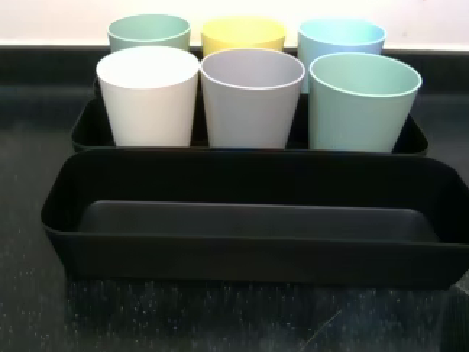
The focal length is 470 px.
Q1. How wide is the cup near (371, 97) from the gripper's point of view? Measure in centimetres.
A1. approx. 6.6 centimeters

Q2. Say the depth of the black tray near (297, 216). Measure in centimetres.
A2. approx. 33.6 centimeters

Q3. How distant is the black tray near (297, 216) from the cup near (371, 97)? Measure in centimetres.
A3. approx. 9.6 centimeters

